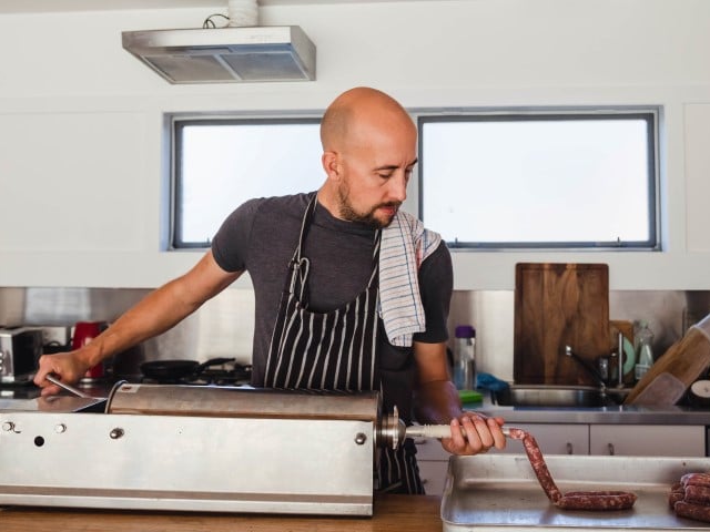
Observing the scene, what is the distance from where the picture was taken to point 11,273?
3486 mm

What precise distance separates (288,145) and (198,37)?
32.3 inches

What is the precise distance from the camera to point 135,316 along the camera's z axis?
1.90 meters

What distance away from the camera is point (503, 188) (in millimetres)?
3453

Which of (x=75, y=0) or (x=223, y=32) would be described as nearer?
(x=223, y=32)

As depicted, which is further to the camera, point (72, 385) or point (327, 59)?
point (327, 59)

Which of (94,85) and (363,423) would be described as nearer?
(363,423)

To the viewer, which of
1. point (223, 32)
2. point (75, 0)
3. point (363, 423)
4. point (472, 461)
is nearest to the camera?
point (363, 423)

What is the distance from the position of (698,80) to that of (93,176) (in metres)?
2.62

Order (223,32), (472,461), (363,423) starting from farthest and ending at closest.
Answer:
(223,32) > (472,461) > (363,423)

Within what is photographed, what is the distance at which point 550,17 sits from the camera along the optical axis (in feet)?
10.8

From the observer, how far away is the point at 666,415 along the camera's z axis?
2.70 meters

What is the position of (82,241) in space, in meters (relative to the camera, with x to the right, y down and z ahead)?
(-1.22, -0.11, 3.47)

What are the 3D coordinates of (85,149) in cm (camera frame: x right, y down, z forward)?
(-120, -52, 347)

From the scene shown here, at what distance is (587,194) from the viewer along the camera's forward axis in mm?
3423

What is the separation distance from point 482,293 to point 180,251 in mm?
1349

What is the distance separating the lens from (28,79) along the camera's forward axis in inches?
138

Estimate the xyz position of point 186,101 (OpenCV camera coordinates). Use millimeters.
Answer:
(-736, -721, 3408)

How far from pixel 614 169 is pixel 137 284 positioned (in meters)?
2.14

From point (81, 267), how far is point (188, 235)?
1.60 ft

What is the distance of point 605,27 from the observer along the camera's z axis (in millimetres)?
3273

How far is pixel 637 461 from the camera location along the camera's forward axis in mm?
1519

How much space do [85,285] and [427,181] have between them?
158cm
